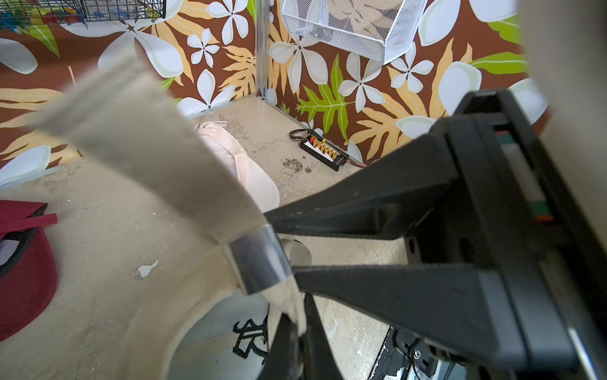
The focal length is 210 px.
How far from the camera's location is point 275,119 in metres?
0.723

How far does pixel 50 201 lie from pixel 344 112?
0.728m

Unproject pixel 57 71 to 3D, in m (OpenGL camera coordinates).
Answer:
(-0.484, 0.214, -0.420)

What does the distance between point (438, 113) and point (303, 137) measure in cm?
36.2

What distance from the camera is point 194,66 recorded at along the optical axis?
24.36 inches

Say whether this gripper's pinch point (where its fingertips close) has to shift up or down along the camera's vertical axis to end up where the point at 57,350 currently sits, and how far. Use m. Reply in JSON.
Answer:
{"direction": "down", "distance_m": 0.159}

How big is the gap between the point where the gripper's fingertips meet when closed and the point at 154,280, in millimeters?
380

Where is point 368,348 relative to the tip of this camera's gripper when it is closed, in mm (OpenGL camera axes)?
(111, -201, -258)

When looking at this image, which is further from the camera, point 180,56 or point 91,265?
point 180,56

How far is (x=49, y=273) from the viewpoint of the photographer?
32.7cm

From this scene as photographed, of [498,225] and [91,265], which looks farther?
[91,265]

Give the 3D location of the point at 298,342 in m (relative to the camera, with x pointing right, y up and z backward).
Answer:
(-0.001, -0.049, -0.072)

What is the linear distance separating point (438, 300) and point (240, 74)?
0.852 meters

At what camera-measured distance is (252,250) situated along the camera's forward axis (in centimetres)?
7.1

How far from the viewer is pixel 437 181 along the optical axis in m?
0.070

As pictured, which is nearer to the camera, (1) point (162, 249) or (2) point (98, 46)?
(1) point (162, 249)

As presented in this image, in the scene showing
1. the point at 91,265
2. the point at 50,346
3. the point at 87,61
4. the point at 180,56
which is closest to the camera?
the point at 50,346

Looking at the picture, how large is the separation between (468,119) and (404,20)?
429 millimetres

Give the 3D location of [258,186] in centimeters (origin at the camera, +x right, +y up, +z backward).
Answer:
(-9.5, 0.1, -47.4)

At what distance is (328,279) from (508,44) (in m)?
0.551

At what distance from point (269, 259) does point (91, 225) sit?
0.510m

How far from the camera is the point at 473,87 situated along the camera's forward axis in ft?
1.454

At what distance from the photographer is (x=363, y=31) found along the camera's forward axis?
20.75 inches

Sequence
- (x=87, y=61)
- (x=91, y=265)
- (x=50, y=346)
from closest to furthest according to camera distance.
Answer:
(x=50, y=346), (x=91, y=265), (x=87, y=61)

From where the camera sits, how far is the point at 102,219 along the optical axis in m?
0.412

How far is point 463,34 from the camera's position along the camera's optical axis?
16.33 inches

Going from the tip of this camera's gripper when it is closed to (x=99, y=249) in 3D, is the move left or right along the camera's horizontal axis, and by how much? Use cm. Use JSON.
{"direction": "left", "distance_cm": 36.1}
